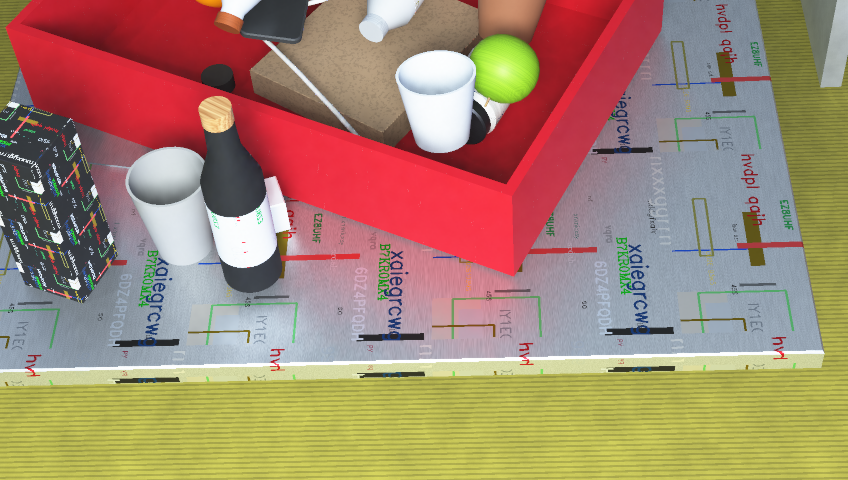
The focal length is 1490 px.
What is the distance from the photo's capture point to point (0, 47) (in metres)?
2.98

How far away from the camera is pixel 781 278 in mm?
1467

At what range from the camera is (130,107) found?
1.60 m

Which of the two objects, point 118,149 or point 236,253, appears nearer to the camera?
point 236,253

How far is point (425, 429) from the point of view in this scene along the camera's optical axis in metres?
2.33

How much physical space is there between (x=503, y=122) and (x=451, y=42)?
11.3cm

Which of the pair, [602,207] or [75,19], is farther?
[75,19]

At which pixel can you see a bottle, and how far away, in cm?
[237,203], 139.6 cm

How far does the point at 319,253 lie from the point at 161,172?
0.18 metres

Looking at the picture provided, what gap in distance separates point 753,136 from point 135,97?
0.66 metres

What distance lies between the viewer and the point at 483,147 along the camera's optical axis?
1.60 meters

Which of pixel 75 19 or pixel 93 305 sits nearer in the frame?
pixel 93 305

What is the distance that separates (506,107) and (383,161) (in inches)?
8.06

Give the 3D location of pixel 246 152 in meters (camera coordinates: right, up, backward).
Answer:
(-0.166, 0.082, -1.390)

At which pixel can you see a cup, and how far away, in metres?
(177, 221), 1.462 metres

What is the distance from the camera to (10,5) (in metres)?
3.06

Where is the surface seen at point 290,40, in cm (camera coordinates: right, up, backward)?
(-14.7, 21.9, -163.5)

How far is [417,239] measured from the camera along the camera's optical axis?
4.986ft

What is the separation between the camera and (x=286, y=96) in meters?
1.64
